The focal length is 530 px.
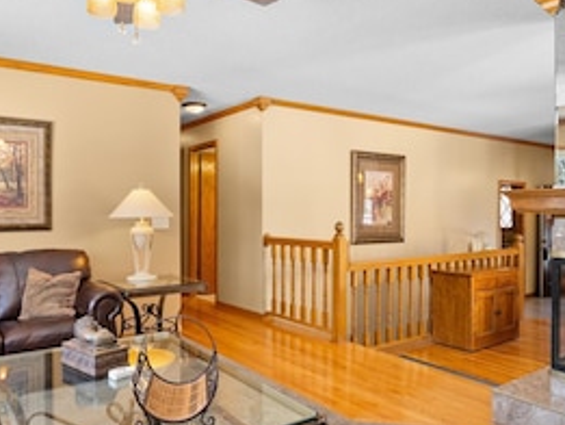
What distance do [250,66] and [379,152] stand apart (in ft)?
8.96

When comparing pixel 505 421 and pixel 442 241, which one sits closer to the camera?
pixel 505 421

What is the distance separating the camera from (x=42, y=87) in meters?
4.33

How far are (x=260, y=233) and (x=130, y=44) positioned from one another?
2440 mm

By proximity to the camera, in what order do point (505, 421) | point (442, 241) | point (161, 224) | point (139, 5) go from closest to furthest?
1. point (139, 5)
2. point (505, 421)
3. point (161, 224)
4. point (442, 241)

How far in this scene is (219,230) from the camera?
20.7ft

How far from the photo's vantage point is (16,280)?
12.2ft

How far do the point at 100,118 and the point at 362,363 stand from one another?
3.05 metres

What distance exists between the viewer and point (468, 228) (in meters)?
7.73

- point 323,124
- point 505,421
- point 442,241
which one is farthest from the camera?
point 442,241

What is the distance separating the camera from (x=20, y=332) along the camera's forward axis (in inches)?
124

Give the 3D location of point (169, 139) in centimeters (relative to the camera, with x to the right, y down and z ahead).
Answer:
(-110, -69, 504)

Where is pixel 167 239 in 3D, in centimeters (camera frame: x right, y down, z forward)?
(-114, 27, 510)

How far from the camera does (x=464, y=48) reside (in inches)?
158

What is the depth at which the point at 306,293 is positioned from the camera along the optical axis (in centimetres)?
544

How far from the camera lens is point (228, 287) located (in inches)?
241

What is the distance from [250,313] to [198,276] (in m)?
1.32

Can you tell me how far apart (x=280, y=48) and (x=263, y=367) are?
2.39 m

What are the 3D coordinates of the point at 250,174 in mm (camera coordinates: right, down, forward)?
(-375, -405, 5735)

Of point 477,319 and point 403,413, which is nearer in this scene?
point 403,413

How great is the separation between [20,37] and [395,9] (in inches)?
100

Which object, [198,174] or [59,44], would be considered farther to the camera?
[198,174]

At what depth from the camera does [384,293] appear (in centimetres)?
601
